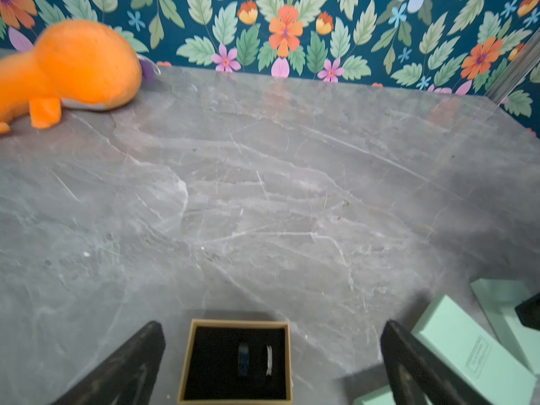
Would the gripper still be short of the tan box at (198, 322) after advancing 87 mm in the direction it points?
=> no
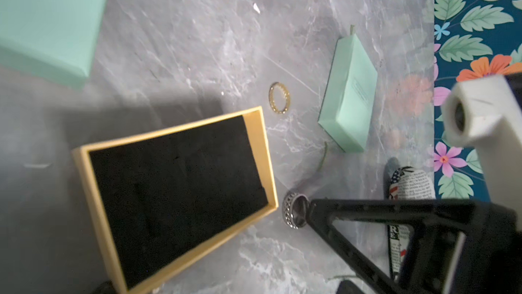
Would the gripper still be short of the smaller mint-green box at (348, 99) after advancing 100 mm in the direction it points?
=> yes
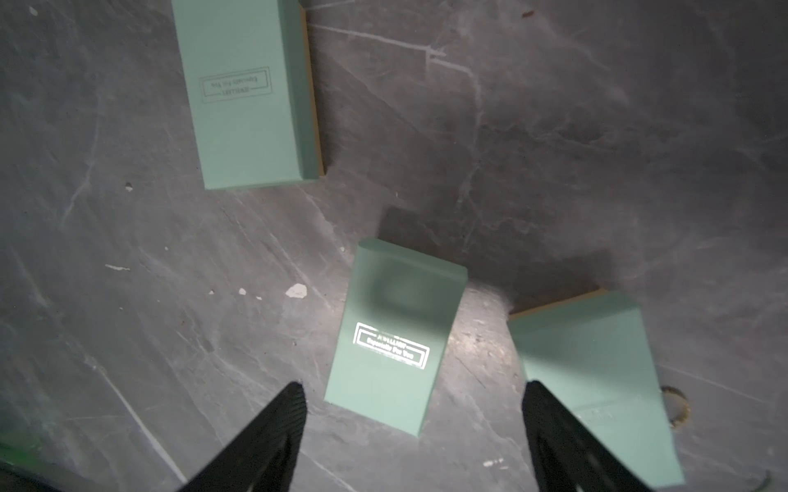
Would the gripper still be short of the mint-green box at (406, 288) after advancing 16 mm in the direction it points?
=> yes
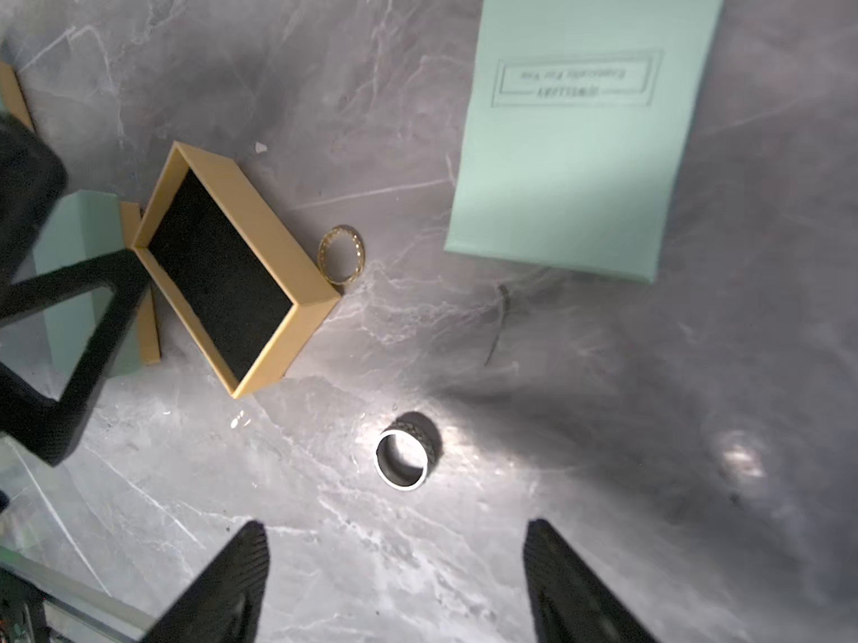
Would the gripper still be short of the tan box at (250, 297) after advancing 90 mm in the direction it points?
=> no
